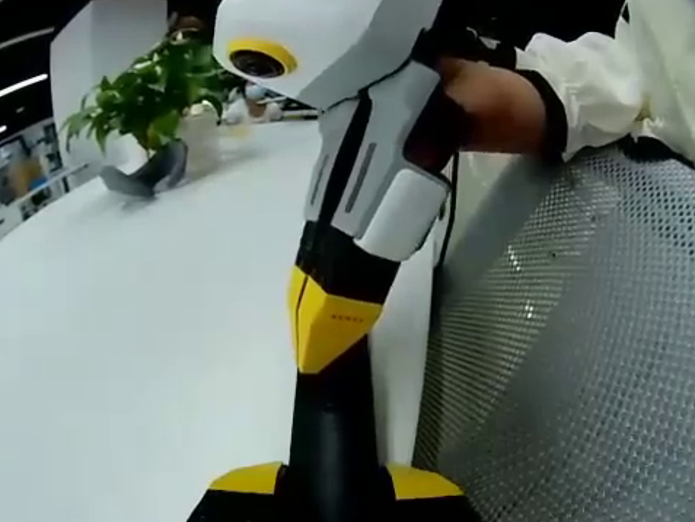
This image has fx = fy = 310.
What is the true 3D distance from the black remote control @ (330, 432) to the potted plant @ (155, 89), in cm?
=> 59.0 centimeters
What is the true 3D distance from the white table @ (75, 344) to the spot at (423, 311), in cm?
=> 27.4 centimeters
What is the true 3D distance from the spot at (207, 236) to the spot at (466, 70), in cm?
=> 28.7 centimeters
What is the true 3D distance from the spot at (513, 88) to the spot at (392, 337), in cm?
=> 16.0 centimeters
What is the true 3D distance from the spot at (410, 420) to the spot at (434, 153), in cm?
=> 12.0 centimeters
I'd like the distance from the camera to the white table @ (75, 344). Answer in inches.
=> 6.6 inches
